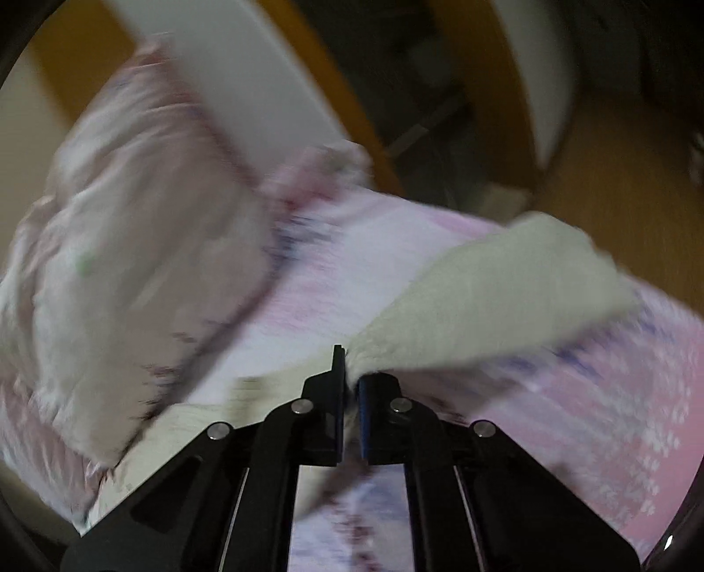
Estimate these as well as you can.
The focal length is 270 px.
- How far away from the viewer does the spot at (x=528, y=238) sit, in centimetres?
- 20.9 cm.
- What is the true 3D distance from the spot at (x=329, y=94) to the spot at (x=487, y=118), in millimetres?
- 1112 mm.
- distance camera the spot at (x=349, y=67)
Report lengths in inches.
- 28.0 in.
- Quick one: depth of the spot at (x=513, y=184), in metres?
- 1.269 m.
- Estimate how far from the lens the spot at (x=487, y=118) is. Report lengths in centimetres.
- 105.0 cm.
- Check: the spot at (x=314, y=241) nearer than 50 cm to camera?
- Yes.
